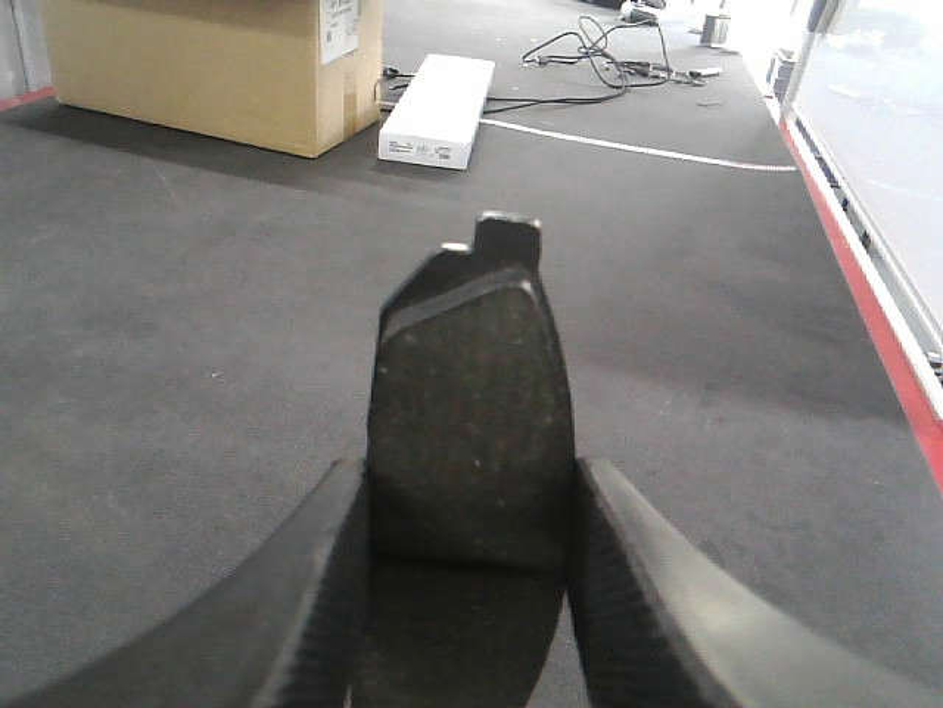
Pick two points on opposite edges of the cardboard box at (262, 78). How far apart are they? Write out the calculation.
Actual size ≈ 50.4 cm
Edge pixels: (52, 78), (380, 78)
Apparent size = 380 - 52 = 328 px
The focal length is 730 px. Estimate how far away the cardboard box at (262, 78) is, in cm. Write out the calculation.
Depth = focal length · actual size / apparent size = 730 · 50.4 / 328 = 112.2 cm
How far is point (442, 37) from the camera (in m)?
2.048
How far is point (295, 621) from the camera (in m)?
0.075
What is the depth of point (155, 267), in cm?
76.3
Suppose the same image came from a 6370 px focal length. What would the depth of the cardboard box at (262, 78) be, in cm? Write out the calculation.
Depth = focal length · actual size / apparent size = 6370 · 50.4 / 328 = 978.8 cm
